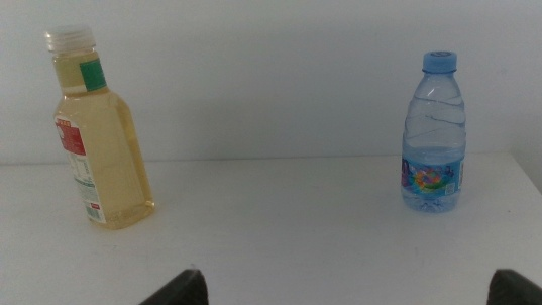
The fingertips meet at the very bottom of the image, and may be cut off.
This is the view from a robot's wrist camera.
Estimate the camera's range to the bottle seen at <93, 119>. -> 44.3cm
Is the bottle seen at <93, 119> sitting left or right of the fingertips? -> left
